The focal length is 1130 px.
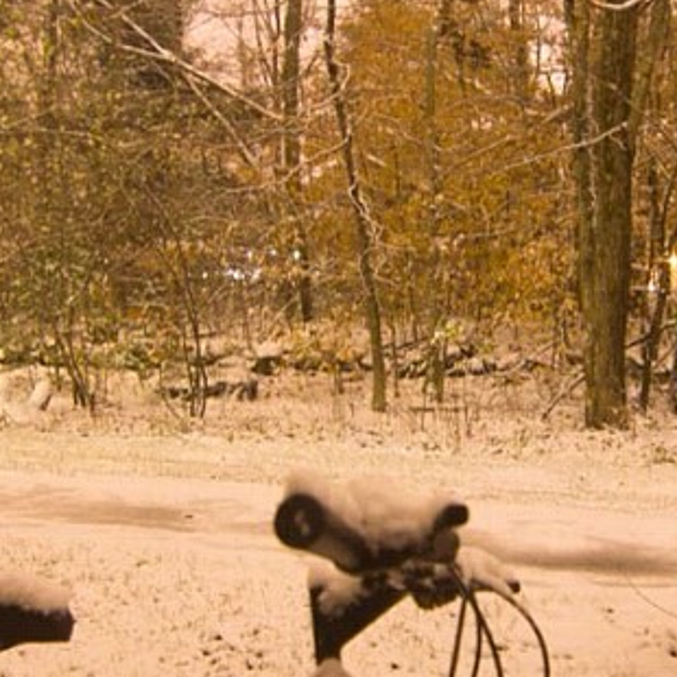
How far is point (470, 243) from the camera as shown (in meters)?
16.0

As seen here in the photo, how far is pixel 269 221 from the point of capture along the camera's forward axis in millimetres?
15789

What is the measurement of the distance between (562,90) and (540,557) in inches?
443

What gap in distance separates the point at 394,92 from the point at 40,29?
4.87m

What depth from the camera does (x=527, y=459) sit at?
428 inches

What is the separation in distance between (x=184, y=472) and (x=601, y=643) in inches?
194

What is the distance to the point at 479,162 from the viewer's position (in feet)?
51.5

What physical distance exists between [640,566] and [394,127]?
391 inches

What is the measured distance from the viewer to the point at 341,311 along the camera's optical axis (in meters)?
16.4

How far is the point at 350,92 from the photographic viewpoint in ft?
49.9

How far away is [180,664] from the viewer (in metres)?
4.94

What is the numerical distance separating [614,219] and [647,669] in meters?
8.91

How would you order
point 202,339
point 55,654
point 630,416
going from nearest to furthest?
point 55,654 < point 630,416 < point 202,339

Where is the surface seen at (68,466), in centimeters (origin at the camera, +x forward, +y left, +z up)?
(970, 233, -110)

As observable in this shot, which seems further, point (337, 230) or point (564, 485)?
point (337, 230)

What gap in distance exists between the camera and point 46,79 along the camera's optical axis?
46.4ft

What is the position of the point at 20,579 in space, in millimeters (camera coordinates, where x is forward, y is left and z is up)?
(2143, 605, -459)

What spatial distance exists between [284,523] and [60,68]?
13.5 m

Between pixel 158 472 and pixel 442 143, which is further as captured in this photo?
pixel 442 143

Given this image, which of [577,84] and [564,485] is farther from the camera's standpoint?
[577,84]

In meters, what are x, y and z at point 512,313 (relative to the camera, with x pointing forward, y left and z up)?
(16.56, -2.50, 0.37)

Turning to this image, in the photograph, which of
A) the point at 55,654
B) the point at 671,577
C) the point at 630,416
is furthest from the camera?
the point at 630,416

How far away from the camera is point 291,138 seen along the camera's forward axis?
51.3ft
